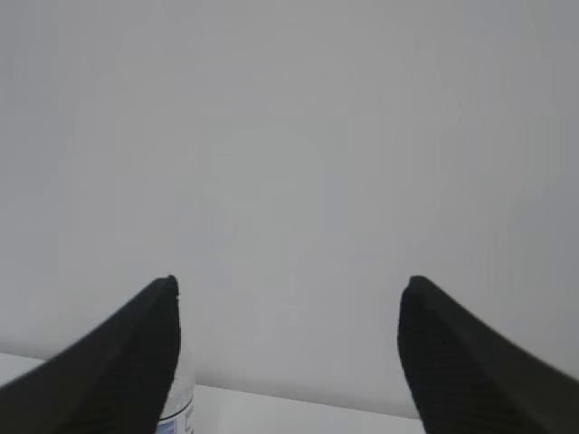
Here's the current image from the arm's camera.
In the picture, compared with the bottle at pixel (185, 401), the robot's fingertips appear higher.
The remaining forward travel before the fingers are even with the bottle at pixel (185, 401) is 7.0 inches.
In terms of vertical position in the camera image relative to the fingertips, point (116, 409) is further down.
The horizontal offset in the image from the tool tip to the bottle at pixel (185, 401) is 3.3 inches to the left.
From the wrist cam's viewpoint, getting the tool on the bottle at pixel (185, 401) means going down.
